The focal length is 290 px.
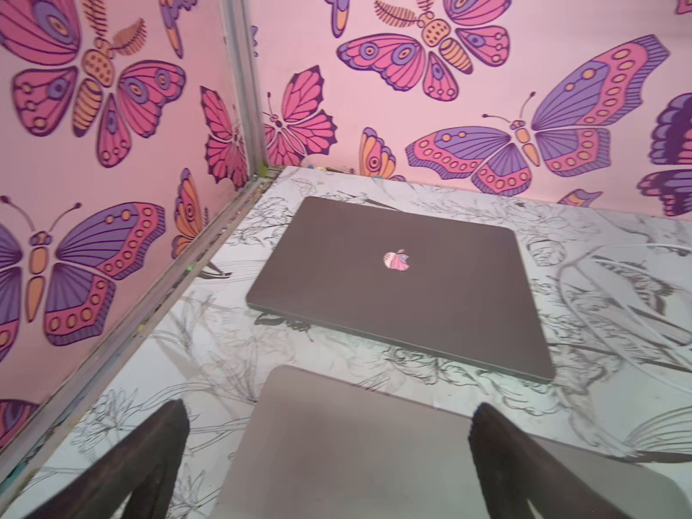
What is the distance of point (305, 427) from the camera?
228 millimetres

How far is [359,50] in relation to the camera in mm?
461

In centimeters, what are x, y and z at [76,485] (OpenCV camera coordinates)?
(-5.8, 4.6, 6.0)

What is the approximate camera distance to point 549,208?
0.485 meters

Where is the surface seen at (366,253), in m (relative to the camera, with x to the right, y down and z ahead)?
(0.024, -0.008, 0.378)

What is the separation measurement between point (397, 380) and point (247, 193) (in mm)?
419

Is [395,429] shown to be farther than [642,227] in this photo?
No

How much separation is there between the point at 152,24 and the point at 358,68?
0.953 feet

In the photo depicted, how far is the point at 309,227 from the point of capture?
41.5cm

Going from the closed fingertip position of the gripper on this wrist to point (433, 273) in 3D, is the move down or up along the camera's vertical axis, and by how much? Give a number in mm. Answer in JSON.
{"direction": "up", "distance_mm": 33}

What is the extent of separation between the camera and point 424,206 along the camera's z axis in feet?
1.591

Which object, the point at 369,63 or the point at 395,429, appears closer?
the point at 395,429

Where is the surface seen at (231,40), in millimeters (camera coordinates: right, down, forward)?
(-189, -337, 462)

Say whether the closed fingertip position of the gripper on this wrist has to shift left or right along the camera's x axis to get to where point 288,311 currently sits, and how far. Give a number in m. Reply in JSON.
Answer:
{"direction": "left", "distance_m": 0.058}

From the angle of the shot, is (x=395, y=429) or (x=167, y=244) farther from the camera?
(x=167, y=244)

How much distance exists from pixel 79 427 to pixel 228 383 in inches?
4.73

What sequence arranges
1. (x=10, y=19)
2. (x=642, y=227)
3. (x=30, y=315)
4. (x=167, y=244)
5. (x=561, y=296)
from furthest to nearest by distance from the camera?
(x=642, y=227) → (x=167, y=244) → (x=561, y=296) → (x=30, y=315) → (x=10, y=19)

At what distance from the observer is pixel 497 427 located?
0.084 meters

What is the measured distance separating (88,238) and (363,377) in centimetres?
32.2

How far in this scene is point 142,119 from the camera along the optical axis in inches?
13.42

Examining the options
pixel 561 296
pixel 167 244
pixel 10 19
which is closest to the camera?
pixel 10 19

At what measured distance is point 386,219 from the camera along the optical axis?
0.432 meters

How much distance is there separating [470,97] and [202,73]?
0.415m

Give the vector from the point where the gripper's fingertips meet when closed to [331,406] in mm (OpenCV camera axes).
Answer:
(-8, 64, 145)

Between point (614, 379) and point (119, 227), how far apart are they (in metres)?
0.540

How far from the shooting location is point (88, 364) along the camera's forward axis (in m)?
0.312

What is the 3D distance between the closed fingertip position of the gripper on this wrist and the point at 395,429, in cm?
16.1
